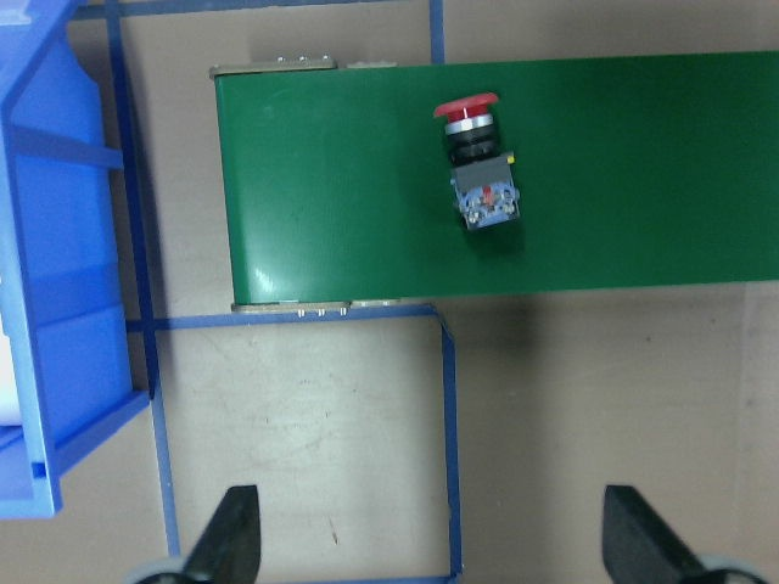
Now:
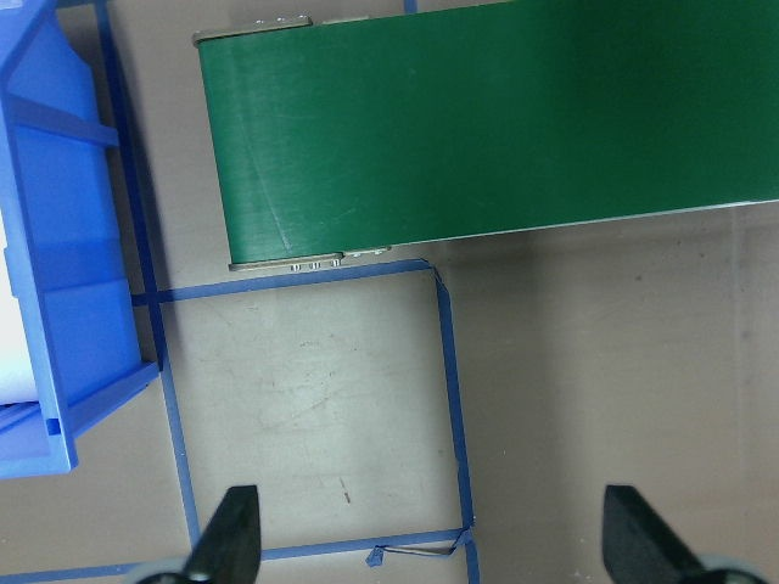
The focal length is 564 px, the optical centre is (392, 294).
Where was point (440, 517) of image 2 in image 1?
[427, 563]
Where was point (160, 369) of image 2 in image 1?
[151, 397]
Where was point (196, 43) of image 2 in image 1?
[213, 77]
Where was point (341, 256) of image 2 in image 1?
[348, 304]
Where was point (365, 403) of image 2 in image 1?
[360, 445]
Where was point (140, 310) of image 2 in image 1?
[134, 337]
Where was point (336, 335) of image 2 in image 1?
[335, 375]
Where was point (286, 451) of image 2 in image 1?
[276, 489]
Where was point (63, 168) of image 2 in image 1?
[65, 195]
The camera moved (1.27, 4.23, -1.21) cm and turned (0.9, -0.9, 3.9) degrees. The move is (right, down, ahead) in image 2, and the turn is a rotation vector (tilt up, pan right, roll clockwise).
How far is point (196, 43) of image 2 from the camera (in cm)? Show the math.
In image 1: (213, 77)
Lens distortion: small
With the camera's turn undone = (213, 77) rotated by (-0.9, 0.9, -3.9) degrees = (210, 100)
Disparity in y = 100 - 43 = 57 px
Pixels from centre = 100 - 294 = -194 px
Depth = (focal length * move down - pixels from centre * move ahead) / disparity = (564 * 4.23 - (-194) * (-1.21)) / 57 = (2385.72 - 234.74) / 57 = 2150.98 / 57 = 37.7 cm
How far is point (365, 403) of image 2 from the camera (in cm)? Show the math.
In image 1: (360, 445)
Lens distortion: small
With the camera's turn undone = (360, 445) rotated by (-0.9, 0.9, -3.9) degrees = (379, 456)
Disparity in y = 456 - 403 = 53 px
Pixels from centre = 456 - 294 = 162 px
Depth = (focal length * move down - pixels from centre * move ahead) / disparity = (564 * 4.23 - 162 * (-1.21)) / 53 = (2385.72 - (-196.02)) / 53 = 2581.74 / 53 = 48.7 cm
